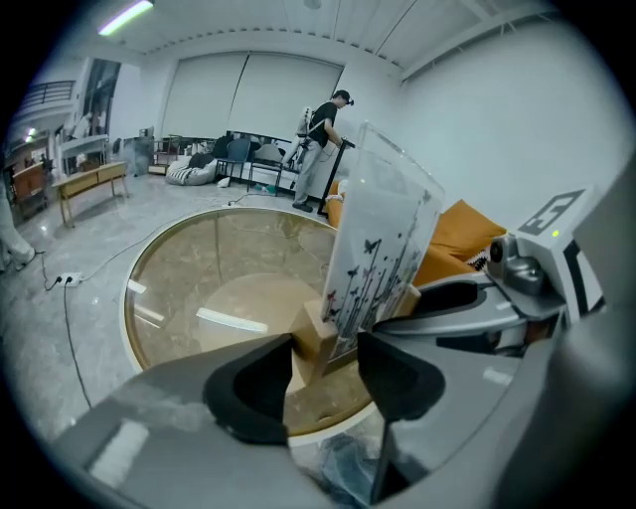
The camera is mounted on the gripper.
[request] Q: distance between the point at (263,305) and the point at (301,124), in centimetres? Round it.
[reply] approximately 205 cm
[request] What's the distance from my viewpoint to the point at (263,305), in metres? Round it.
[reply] approximately 0.49 m
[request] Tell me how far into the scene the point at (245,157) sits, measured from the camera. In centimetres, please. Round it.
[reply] approximately 208 cm
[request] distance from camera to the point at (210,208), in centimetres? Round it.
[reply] approximately 128 cm
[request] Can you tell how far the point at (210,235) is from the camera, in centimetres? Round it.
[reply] approximately 39 cm
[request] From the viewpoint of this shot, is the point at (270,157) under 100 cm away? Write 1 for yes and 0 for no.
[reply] 0
